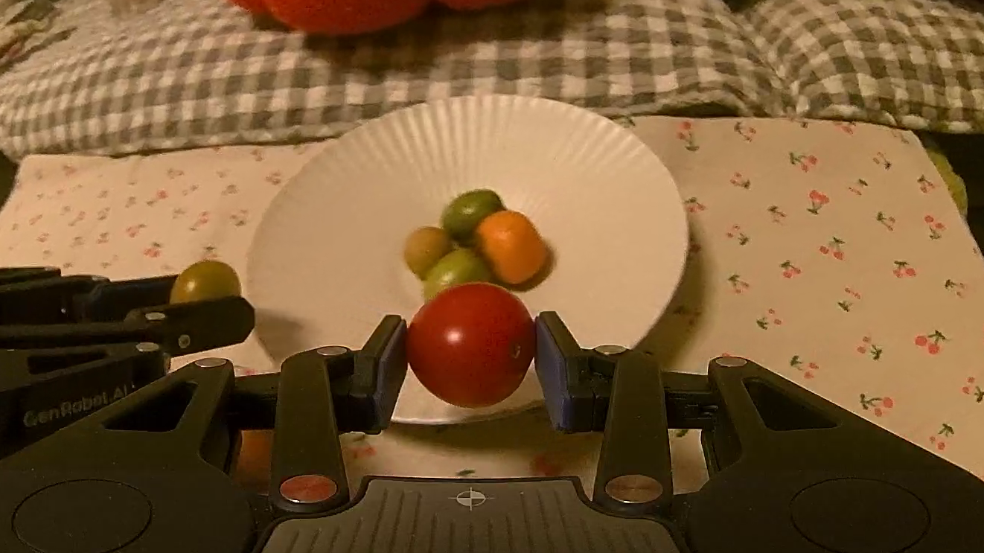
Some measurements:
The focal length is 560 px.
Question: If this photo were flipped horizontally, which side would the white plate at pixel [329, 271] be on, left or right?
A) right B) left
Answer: A

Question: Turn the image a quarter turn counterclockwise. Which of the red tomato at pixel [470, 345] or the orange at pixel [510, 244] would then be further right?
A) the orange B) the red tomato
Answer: B

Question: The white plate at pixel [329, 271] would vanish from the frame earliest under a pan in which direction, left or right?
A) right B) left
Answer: A

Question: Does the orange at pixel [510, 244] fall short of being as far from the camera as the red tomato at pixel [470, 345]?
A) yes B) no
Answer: B

